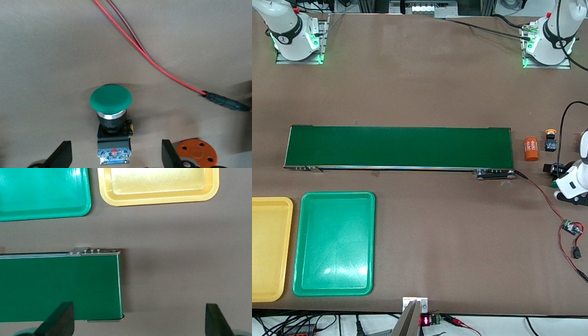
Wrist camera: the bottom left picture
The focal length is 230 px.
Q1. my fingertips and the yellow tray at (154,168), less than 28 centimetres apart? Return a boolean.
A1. false

